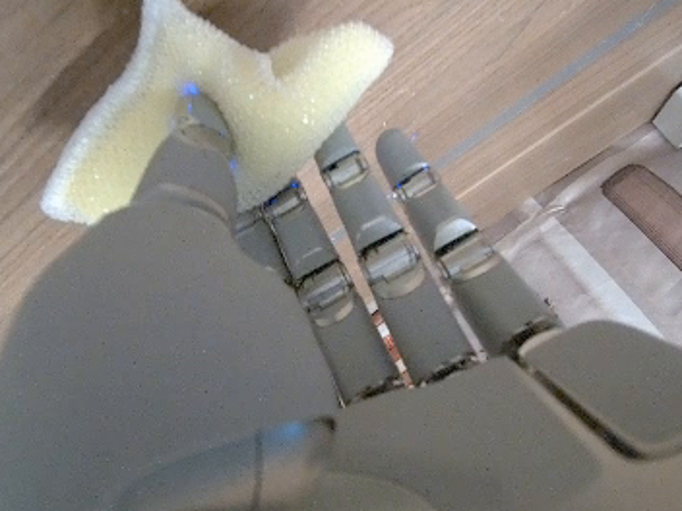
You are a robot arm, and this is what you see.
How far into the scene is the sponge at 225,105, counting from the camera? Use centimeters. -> Approximately 12.3 cm
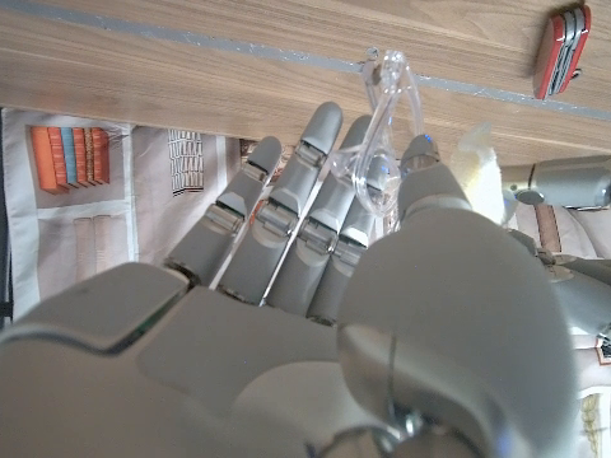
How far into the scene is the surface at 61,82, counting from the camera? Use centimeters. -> Approximately 42.7 cm
